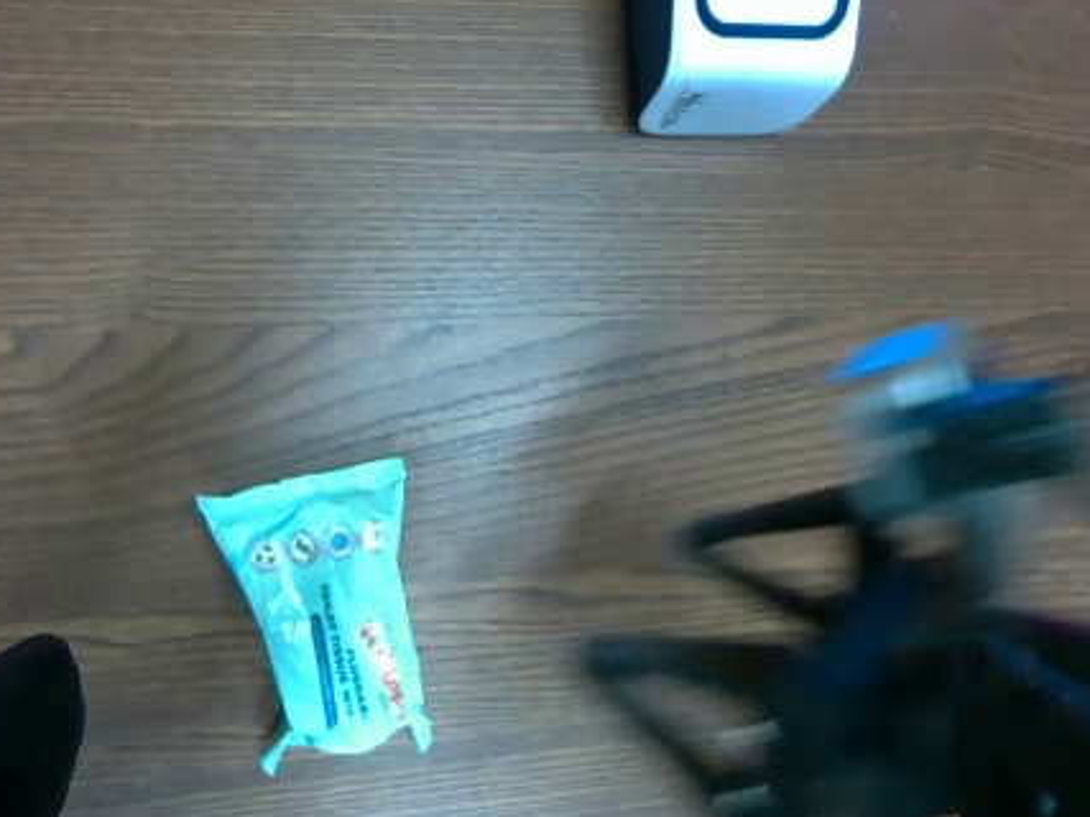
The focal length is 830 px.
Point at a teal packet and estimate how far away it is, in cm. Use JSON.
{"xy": [307, 529], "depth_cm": 35.1}
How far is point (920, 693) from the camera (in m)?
0.196
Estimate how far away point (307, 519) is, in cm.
35.3
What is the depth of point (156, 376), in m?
0.359
